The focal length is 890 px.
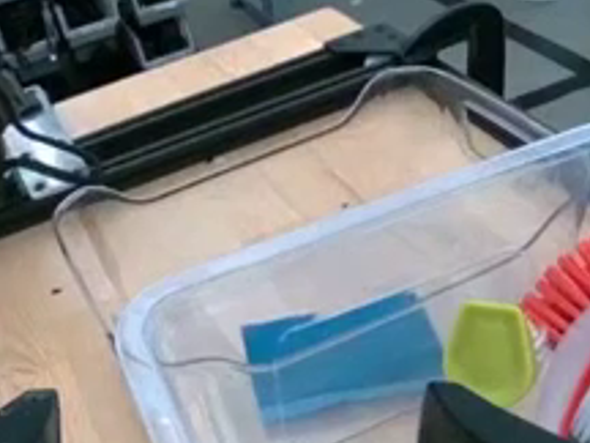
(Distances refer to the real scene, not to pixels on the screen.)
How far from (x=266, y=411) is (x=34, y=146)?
14.07 inches

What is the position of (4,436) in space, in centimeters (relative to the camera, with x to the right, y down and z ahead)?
(-2.9, 2.2, 8.5)

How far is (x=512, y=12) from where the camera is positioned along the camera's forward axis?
276.7 centimetres

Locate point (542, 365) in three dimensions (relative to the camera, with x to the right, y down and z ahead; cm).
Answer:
(10.5, 6.3, 40.1)

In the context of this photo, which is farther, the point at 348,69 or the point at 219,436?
the point at 348,69

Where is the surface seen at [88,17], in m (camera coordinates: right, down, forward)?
(-0.542, -0.533, 2.290)

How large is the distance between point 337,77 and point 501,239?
14.39 inches

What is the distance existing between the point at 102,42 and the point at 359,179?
1.778 m

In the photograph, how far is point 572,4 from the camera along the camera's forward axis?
2767mm

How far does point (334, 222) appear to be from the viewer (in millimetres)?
388

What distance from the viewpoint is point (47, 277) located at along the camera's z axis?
617mm

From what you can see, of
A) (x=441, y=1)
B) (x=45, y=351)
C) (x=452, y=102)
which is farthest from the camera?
(x=441, y=1)

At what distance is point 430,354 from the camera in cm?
47.7

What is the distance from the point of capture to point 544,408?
39.0 cm

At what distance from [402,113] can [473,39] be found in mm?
99

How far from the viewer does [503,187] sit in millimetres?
410

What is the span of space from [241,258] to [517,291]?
14.7 cm

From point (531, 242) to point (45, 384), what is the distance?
29.5cm

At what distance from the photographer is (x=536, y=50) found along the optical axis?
2571 millimetres

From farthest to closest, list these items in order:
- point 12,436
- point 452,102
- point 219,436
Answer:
1. point 452,102
2. point 219,436
3. point 12,436

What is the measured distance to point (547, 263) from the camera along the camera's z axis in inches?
17.61

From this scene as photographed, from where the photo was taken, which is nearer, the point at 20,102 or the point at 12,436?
the point at 12,436

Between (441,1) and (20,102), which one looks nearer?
(20,102)
